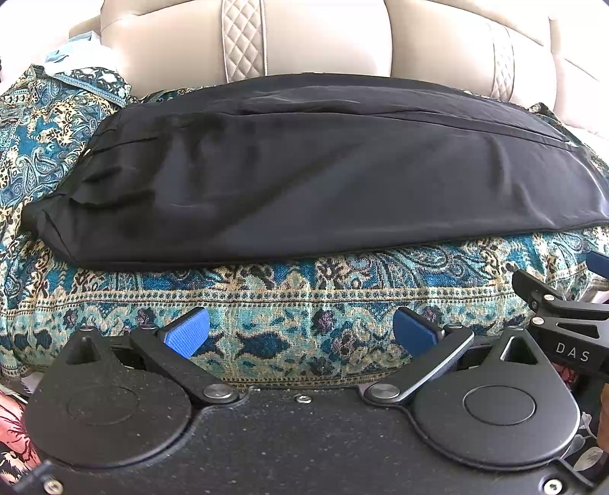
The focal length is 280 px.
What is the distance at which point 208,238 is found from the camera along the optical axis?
22.0cm

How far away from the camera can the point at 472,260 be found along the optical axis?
0.752 feet

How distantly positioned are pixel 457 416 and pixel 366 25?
706 millimetres

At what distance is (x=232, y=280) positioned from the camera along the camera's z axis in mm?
216

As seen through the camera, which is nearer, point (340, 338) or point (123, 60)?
point (340, 338)

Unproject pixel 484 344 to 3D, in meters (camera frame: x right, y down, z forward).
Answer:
(0.064, 0.037, 0.081)

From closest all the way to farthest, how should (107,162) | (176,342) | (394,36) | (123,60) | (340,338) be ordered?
(176,342) → (340,338) → (107,162) → (123,60) → (394,36)

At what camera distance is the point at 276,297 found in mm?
210

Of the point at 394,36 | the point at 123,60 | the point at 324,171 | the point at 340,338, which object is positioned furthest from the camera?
the point at 394,36

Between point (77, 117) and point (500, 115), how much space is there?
724 mm

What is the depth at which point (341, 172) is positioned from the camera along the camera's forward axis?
0.819 feet

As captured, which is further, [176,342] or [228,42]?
[228,42]

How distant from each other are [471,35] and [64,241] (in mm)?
928

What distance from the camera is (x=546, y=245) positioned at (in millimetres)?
237

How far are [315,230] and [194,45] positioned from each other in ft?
1.703

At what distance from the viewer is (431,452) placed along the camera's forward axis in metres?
0.038

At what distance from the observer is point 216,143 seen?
0.912 feet

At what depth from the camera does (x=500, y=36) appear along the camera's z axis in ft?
1.668

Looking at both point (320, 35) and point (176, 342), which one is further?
point (320, 35)

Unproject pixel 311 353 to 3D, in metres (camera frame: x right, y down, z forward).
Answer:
(0.005, 0.081, 0.192)

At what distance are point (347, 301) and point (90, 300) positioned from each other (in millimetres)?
225

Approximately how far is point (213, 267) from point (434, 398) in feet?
0.649

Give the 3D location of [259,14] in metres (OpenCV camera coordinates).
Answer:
(-0.097, -0.474, 0.449)
